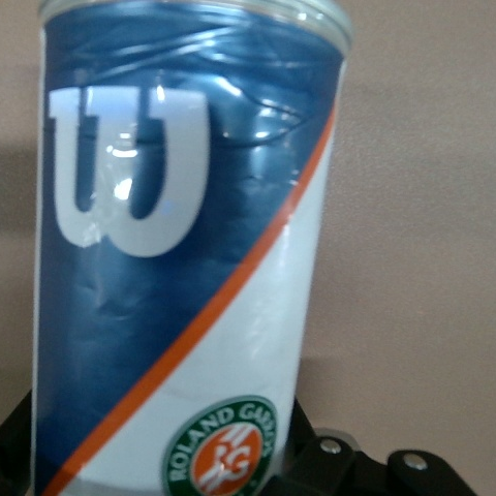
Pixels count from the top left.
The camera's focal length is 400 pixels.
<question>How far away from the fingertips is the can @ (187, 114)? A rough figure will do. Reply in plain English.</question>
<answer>Distance is 12cm.</answer>
